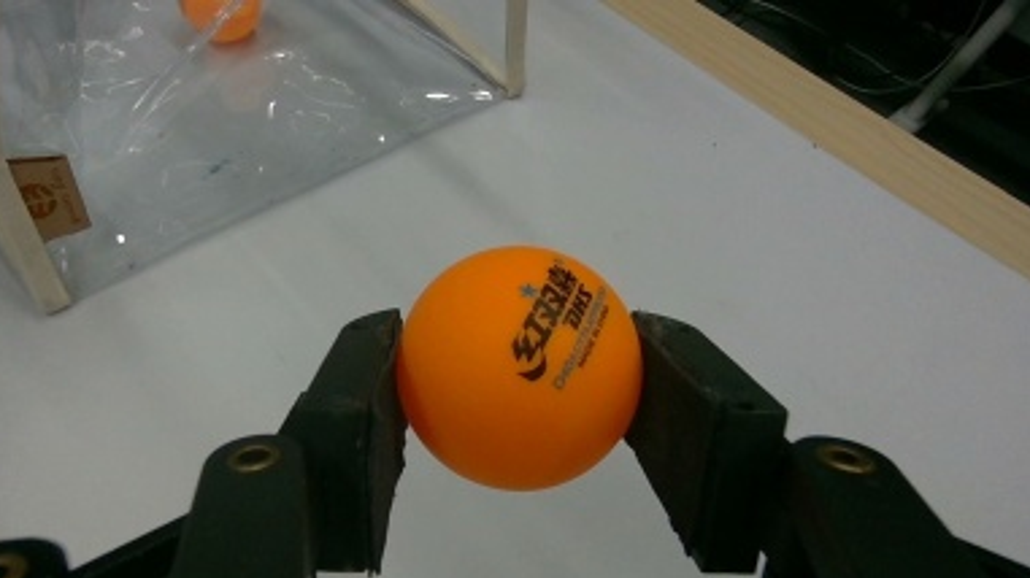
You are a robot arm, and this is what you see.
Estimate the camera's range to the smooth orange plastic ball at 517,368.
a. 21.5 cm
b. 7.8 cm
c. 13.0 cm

b

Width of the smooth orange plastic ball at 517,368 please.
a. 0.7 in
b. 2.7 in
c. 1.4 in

c

